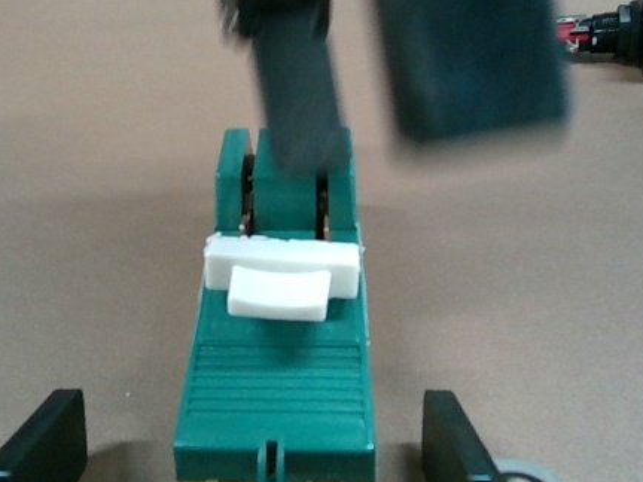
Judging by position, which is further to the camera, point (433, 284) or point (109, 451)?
point (433, 284)

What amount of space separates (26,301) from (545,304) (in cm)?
17.3

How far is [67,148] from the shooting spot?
26.4cm

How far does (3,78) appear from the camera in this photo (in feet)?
1.05

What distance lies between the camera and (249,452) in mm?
123

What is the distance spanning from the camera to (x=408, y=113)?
110mm

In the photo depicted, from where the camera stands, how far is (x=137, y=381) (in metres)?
0.17

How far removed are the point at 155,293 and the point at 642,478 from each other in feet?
0.49

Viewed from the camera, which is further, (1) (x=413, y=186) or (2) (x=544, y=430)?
(1) (x=413, y=186)

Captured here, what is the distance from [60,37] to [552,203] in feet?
1.05

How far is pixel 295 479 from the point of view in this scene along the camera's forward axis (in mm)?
127

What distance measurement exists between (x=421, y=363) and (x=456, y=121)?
8.8 cm

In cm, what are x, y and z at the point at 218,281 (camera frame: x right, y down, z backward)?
(-2.6, 1.0, -14.3)

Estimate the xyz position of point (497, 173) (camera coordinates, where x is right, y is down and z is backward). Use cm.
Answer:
(7.4, -2.9, -24.7)

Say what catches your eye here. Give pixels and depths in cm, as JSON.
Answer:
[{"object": "load switch", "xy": [277, 396], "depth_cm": 13.1}]

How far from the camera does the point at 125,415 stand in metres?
0.16

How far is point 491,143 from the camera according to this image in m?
0.11
